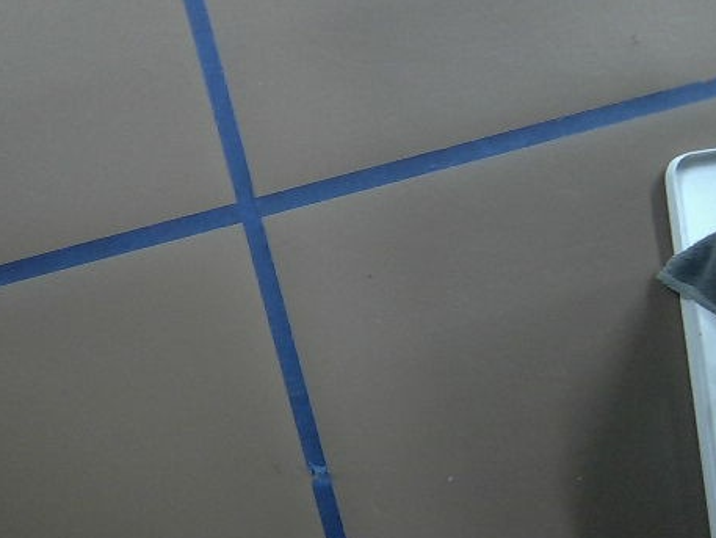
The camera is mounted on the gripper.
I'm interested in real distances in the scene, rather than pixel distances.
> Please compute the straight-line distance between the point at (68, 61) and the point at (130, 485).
roughly 207mm
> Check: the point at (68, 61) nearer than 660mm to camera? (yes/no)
yes
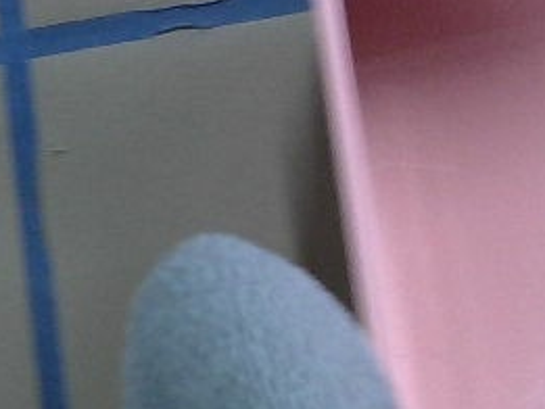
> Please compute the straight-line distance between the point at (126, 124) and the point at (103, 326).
roughly 69mm
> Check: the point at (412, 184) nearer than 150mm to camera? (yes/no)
no
